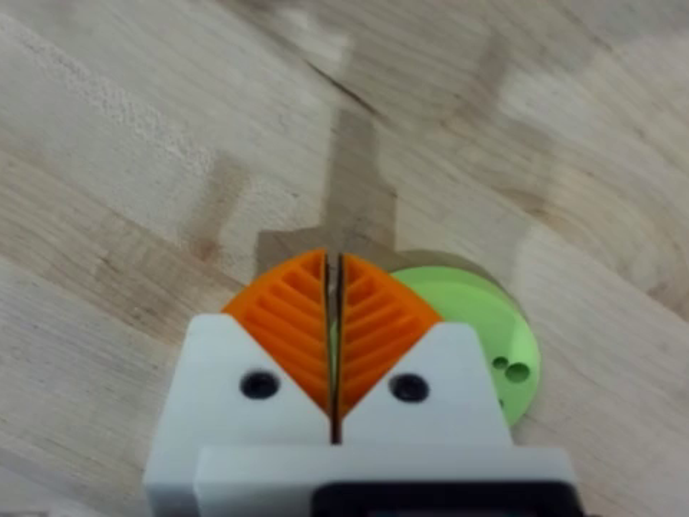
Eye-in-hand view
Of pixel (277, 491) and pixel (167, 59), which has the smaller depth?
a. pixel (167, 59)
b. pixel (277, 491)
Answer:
b.
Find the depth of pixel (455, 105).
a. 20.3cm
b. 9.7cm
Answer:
a.
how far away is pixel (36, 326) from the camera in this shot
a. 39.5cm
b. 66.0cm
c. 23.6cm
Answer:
c.
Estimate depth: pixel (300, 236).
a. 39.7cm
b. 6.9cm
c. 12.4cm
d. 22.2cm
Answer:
d.
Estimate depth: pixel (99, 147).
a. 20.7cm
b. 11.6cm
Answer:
a.
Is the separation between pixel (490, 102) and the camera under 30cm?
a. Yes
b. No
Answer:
a.
